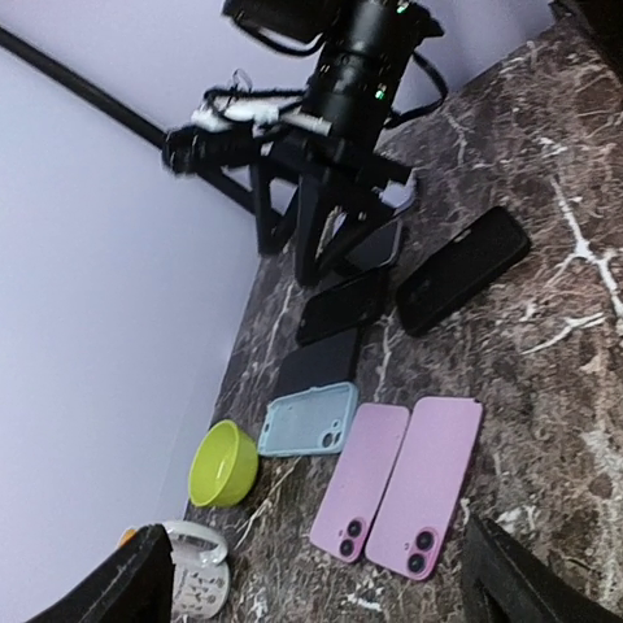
How much more must the gripper move forward for its fingers to be level with the magenta phone at [412, 525]? Round it. Spell it out.
fifteen centimetres
How far is the black phone case at [492, 243] from the end effector fingertips? Round it. Spell it out.
thirty-six centimetres
Where does the magenta phone at [412, 525] sit, left or right, with respect to the gripper?
right
